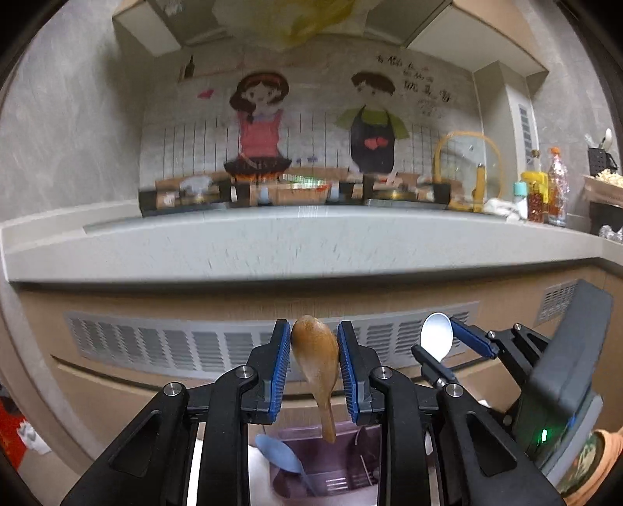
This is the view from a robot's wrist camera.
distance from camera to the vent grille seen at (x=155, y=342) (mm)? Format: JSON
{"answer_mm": 227}
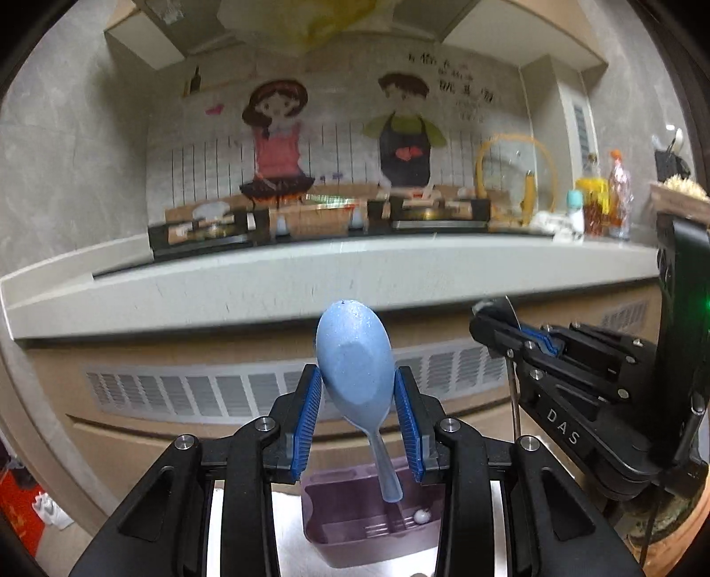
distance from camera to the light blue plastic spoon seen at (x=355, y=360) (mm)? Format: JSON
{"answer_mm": 113}
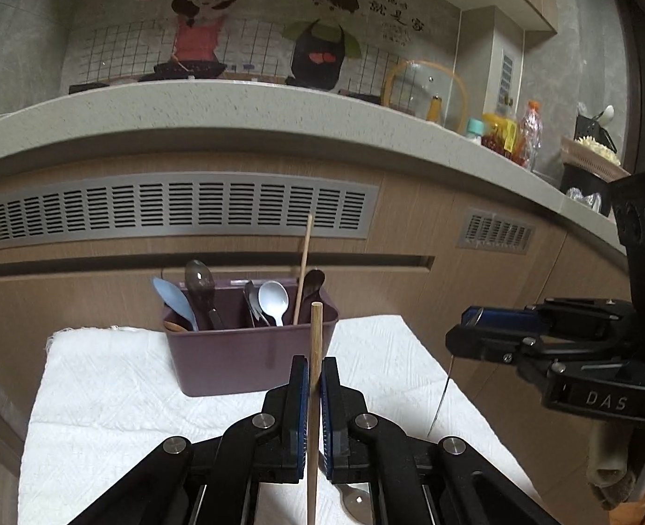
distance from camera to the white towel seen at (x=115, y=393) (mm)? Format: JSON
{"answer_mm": 253}
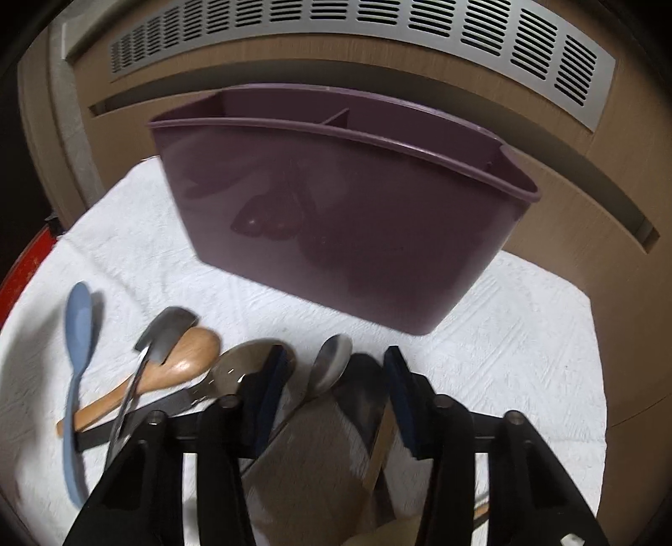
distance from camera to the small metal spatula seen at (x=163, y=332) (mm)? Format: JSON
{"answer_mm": 124}
